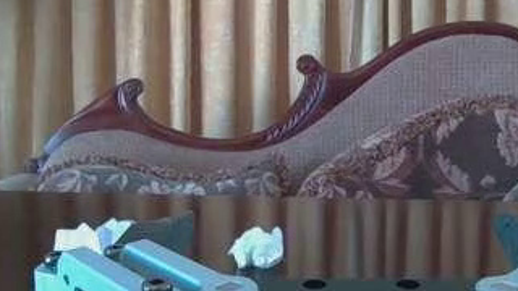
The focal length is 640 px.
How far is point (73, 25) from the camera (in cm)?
256.5
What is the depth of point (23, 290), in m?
0.490
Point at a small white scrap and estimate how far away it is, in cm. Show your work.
Position in the image: (259, 248)
Endpoints: (230, 249), (282, 246)
Span in the image = sqrt((282 - 230)^2 + (249 - 246)^2) = 52 px
Real span ≈ 4.4 cm
Depth = focal length * real span / span in the image = 640 * 4.4 / 52 = 54.2 cm
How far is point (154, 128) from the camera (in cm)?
200.7
